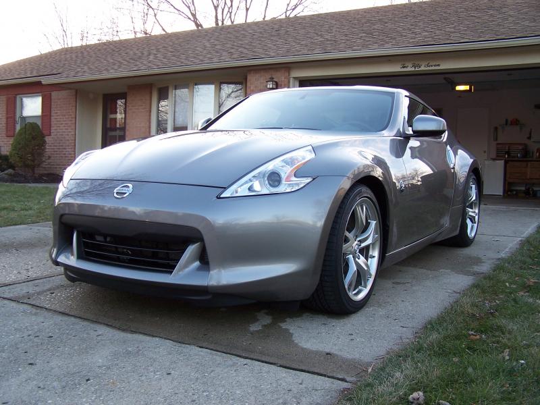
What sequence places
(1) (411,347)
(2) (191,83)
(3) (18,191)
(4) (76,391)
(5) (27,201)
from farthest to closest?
(2) (191,83) → (3) (18,191) → (5) (27,201) → (1) (411,347) → (4) (76,391)

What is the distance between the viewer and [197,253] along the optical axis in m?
2.53

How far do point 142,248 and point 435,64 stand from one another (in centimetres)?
859

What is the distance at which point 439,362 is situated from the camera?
227 cm

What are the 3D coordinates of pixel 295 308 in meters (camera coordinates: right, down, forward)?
(0.13, 0.56, 2.76)

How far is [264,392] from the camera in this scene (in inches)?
81.7

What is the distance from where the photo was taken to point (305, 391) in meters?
2.09

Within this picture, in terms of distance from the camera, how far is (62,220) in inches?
115

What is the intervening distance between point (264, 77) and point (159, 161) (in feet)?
30.0

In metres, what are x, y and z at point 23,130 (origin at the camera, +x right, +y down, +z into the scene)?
(-7.04, -2.05, 14.82)

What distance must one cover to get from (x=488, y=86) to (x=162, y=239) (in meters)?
13.8

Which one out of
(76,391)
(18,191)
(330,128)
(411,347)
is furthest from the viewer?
(18,191)

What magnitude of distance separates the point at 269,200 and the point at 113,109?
1457 cm

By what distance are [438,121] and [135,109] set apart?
11.9 metres

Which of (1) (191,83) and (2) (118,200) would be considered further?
(1) (191,83)

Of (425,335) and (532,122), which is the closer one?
(425,335)

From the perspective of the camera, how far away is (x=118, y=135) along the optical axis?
625 inches

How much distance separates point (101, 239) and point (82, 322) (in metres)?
0.46

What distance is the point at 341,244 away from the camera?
2805mm

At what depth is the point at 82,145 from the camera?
15.5 meters

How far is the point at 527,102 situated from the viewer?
14.3 meters

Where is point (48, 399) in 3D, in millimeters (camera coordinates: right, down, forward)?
(-846, 753, 1986)
